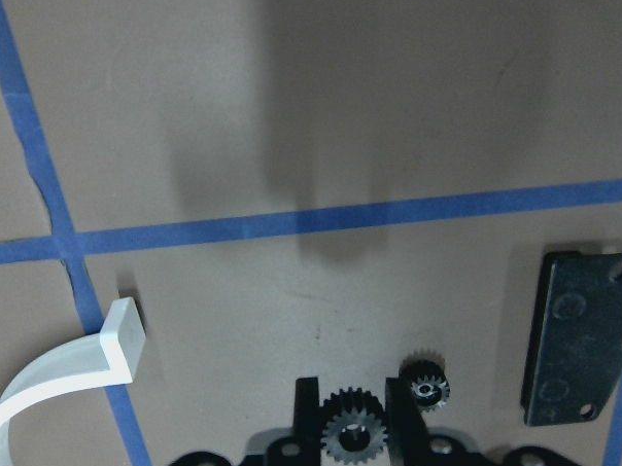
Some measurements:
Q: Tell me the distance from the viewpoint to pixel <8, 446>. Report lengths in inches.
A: It's about 9.1 in away.
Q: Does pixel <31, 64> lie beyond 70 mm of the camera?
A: yes
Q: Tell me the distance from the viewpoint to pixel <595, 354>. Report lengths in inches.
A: I'd estimate 8.2 in.
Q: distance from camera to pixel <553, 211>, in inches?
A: About 7.6 in from the camera.
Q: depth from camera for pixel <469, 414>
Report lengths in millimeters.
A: It's about 233 mm away.
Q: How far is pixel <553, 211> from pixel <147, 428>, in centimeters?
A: About 20.7 cm, straight-line.
